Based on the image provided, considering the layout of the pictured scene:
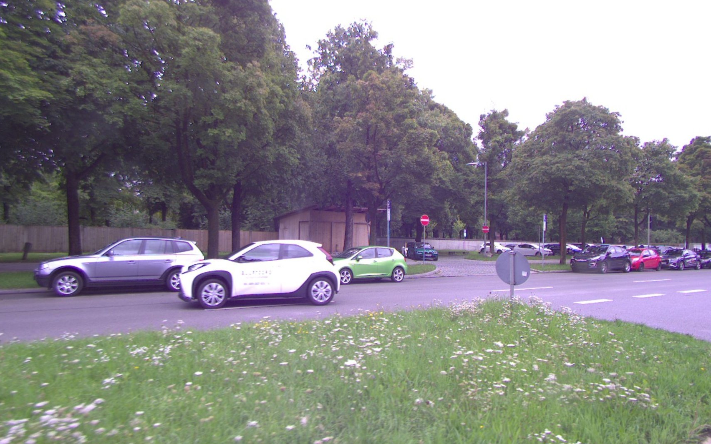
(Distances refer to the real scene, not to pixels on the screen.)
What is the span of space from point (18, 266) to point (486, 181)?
35916 millimetres

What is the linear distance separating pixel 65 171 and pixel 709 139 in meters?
48.9

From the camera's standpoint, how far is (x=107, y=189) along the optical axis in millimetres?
45838

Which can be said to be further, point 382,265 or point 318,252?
point 382,265

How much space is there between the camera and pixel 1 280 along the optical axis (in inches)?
482

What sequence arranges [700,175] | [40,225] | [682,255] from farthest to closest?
1. [700,175]
2. [682,255]
3. [40,225]

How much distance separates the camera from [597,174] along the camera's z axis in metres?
25.5

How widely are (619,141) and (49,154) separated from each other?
3098cm

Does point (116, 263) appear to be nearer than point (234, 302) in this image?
No

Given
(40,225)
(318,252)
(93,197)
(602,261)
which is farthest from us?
(93,197)

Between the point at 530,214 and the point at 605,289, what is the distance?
207 ft

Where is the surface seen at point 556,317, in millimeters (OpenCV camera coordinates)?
(2968, 1353, 6089)

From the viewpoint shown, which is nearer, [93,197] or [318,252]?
[318,252]

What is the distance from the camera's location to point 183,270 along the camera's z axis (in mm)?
12403

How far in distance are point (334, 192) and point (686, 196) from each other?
85.8ft

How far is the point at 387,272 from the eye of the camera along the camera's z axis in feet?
53.9

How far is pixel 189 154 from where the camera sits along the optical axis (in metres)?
16.8

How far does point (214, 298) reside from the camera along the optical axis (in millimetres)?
9869

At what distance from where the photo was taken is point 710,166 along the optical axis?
35625 mm

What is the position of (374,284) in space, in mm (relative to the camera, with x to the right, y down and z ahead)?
(671, 2101, 14164)

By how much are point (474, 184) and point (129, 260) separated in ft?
119

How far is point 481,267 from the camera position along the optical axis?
79.0ft

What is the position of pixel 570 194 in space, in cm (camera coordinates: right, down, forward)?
(1465, -177, 2836)
